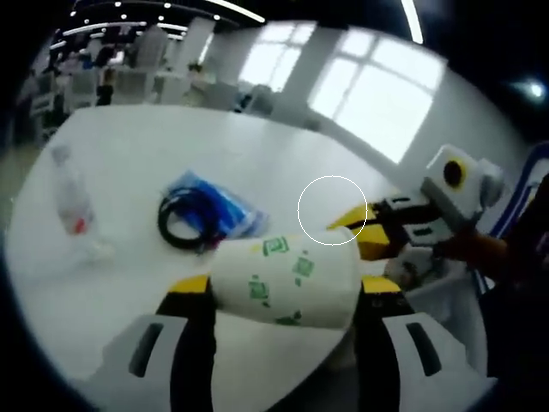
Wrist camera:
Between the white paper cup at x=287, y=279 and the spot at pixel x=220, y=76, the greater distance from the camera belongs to the spot at pixel x=220, y=76.
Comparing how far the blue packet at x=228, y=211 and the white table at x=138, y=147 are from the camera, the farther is the white table.
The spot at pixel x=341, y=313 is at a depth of 81 millimetres.
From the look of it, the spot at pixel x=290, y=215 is 464 millimetres from the camera.
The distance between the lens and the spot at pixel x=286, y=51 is 2808 millimetres.
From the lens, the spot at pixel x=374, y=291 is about 83 millimetres away.
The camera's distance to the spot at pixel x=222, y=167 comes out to 502 millimetres.
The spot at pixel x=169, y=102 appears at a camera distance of 2197 millimetres.
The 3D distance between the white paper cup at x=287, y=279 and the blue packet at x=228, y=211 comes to 242 millimetres.
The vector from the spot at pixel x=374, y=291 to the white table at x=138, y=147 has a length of 600 millimetres.
